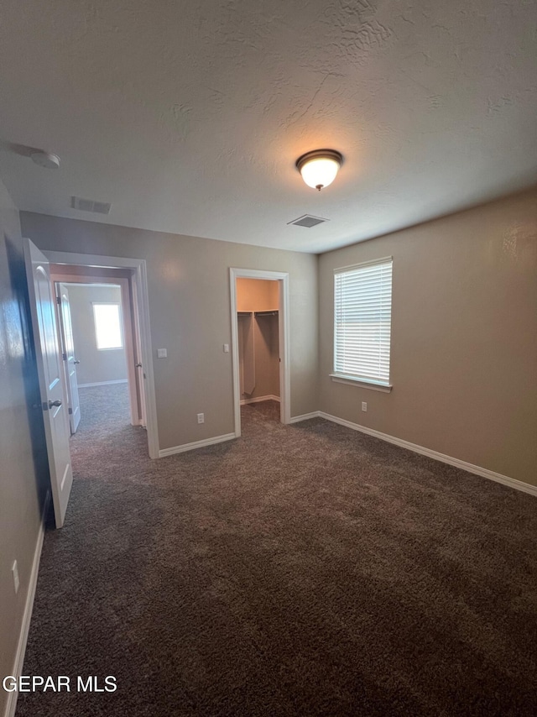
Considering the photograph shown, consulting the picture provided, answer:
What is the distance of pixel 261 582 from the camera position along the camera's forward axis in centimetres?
175

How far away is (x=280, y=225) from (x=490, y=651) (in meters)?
3.41

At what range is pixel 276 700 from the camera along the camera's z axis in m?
1.19

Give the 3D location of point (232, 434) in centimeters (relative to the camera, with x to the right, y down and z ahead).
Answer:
(-49, 103, 397)

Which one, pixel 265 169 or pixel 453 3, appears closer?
pixel 453 3

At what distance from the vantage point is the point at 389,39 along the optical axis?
111cm

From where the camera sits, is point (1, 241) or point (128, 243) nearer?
point (1, 241)

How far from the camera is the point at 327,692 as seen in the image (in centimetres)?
122

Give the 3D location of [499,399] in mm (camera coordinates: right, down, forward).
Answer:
(2130, 375, 2713)

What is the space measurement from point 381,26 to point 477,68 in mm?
510

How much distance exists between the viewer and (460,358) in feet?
9.72

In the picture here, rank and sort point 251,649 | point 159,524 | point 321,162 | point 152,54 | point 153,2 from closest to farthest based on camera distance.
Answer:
point 153,2, point 152,54, point 251,649, point 321,162, point 159,524

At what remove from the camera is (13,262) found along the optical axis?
86.6 inches

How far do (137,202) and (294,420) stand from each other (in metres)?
3.44

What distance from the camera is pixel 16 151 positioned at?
170 centimetres

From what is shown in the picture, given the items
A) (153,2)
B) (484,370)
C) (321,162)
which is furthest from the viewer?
(484,370)

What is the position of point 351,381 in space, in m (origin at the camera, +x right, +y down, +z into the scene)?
(1.19, 0.33, 4.19)

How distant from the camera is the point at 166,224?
119 inches

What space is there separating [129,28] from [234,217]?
185 cm

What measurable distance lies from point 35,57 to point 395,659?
2921 millimetres

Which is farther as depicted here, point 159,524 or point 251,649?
point 159,524

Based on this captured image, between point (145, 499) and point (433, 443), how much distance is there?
3013 millimetres

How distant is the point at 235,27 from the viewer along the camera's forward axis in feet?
3.43
